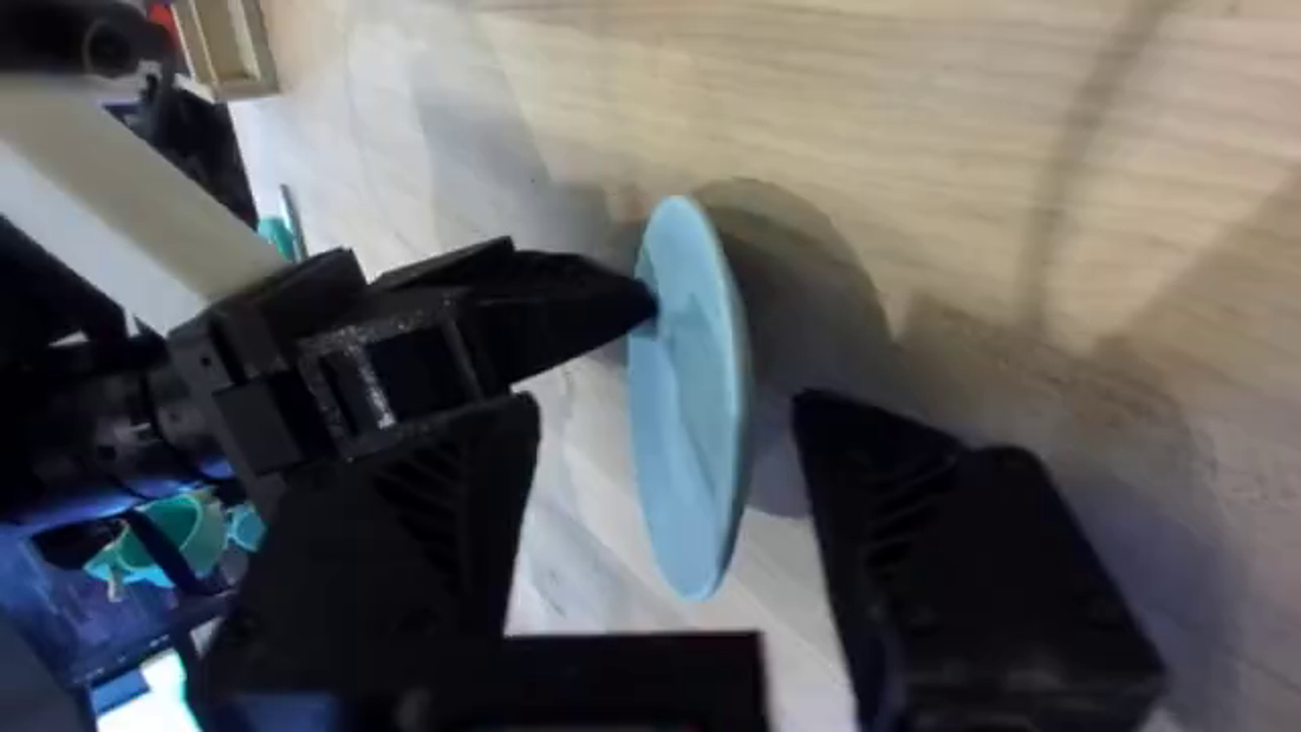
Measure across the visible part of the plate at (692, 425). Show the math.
Real span ~ 10.8 cm
Edge pixels: (689, 198), (689, 598)
Span in pixels = 598 - 198 = 400 px
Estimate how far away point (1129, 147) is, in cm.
13.2
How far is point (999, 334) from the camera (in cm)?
16.3
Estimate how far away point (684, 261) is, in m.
0.208
